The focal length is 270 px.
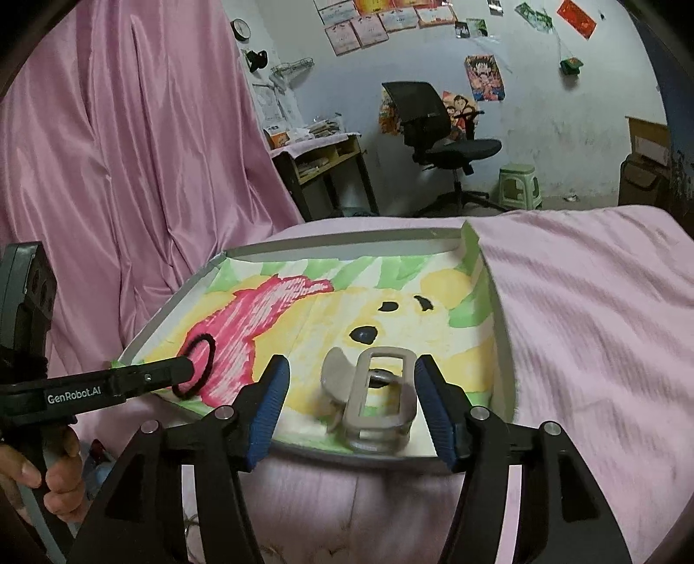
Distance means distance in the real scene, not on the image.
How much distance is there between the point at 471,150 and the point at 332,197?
1.154 meters

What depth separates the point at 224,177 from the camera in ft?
2.719

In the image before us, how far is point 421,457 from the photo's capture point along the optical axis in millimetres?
101

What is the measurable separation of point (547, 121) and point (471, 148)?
897mm

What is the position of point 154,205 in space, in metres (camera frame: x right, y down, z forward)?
(-0.631, -0.281, 0.659)

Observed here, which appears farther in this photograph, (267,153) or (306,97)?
(306,97)

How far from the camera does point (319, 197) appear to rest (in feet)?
6.347

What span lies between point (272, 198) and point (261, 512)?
926 mm

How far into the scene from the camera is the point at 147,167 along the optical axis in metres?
0.611

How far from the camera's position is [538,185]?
4.988 ft

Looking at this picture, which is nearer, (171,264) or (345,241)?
(345,241)

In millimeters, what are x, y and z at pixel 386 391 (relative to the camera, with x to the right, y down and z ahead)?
(24, 63, 160)

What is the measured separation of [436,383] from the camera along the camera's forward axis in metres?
0.092

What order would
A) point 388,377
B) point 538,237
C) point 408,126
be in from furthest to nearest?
1. point 408,126
2. point 538,237
3. point 388,377

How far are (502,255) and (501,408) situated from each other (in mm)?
204

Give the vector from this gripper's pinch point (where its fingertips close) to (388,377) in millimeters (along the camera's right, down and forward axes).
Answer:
(24, 19, 37)

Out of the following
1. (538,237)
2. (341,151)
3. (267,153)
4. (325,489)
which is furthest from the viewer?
(341,151)

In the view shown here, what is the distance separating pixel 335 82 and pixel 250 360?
206.6 cm

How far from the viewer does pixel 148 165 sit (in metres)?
0.615

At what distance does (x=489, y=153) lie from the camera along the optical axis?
118.3cm

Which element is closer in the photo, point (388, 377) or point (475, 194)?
point (388, 377)

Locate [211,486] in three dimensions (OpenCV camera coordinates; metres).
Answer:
(-0.033, 0.047, 0.046)

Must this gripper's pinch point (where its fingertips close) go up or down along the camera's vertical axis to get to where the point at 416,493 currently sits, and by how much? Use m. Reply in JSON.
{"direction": "down", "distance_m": 0.071}

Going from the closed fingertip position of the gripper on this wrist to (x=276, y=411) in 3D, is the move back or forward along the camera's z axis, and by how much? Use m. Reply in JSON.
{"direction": "back", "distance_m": 0.035}

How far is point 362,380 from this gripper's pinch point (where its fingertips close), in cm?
1.4

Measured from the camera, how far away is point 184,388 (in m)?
0.192

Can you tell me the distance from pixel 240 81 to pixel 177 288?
2.753ft
